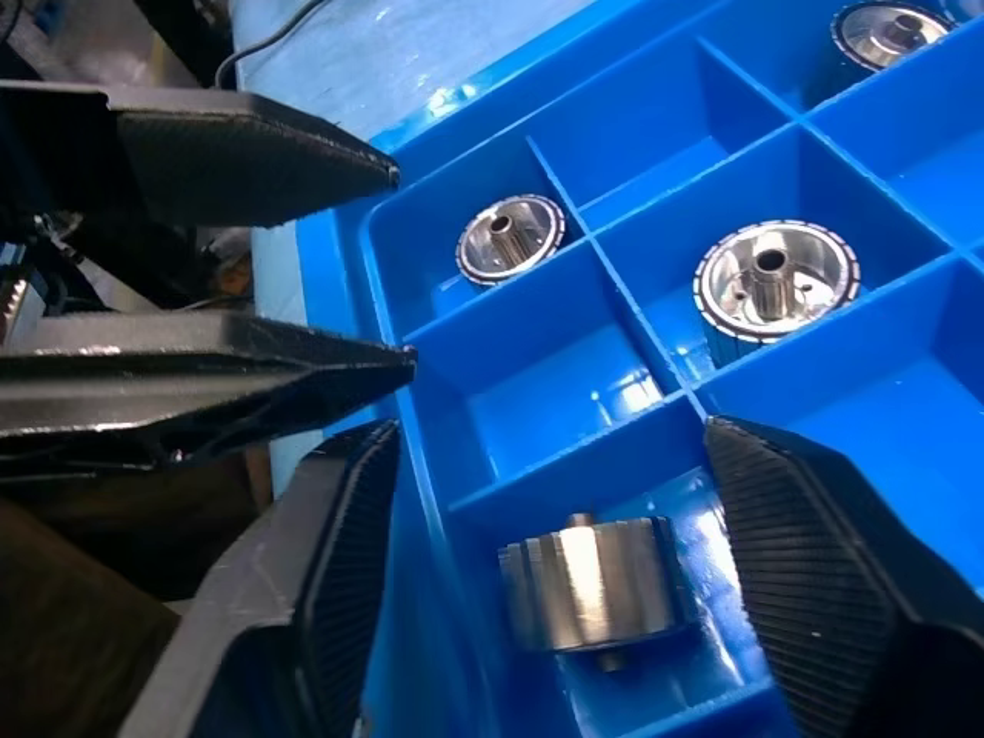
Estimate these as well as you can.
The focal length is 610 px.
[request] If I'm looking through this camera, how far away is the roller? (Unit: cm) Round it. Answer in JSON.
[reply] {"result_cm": 11}
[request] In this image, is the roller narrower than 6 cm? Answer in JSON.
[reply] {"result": true}
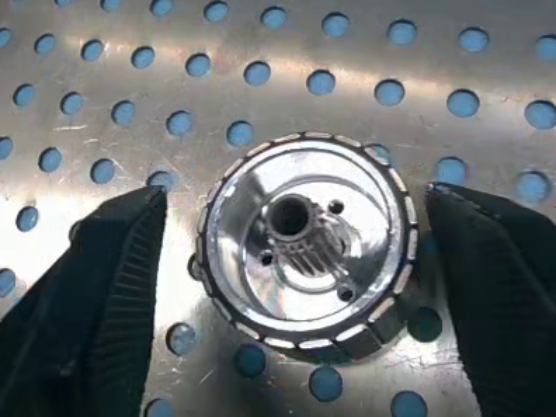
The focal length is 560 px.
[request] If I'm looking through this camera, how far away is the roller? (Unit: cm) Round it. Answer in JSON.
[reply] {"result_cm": 10}
